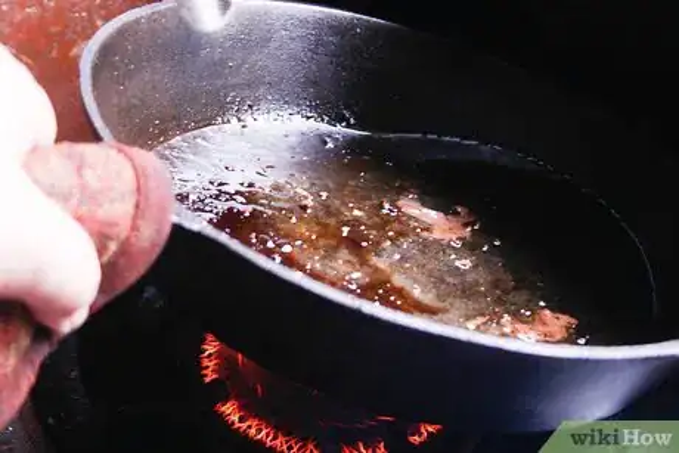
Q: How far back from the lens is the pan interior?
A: Around 0.515 m
